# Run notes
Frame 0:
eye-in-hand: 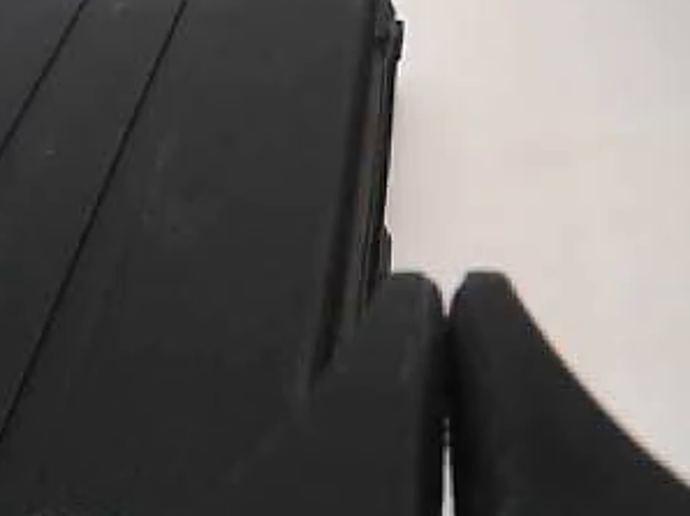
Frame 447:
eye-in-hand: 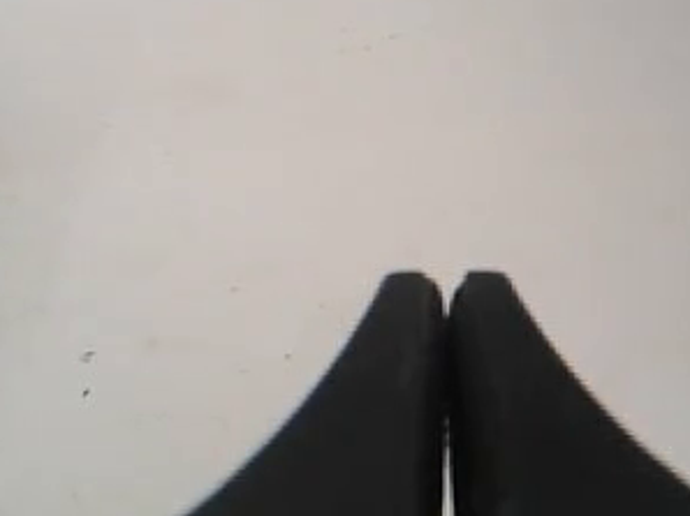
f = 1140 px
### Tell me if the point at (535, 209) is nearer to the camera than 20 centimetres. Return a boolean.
False

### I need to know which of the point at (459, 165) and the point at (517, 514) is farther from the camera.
I think the point at (459, 165).

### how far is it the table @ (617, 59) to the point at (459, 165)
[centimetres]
9.5 centimetres or so.

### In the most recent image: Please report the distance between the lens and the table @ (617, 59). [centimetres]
About 46.8 centimetres.

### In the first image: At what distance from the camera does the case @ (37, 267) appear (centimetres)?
I'd estimate 32.0 centimetres.

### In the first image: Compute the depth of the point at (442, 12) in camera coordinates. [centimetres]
The point at (442, 12) sits about 51.1 centimetres away.

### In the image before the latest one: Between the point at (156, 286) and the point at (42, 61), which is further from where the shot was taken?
The point at (42, 61) is the more distant one.

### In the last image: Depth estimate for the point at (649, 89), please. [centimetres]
Close to 45.0 centimetres.

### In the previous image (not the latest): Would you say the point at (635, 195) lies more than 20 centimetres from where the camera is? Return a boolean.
True

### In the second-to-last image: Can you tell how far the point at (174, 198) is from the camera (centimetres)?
The depth is 33.8 centimetres.

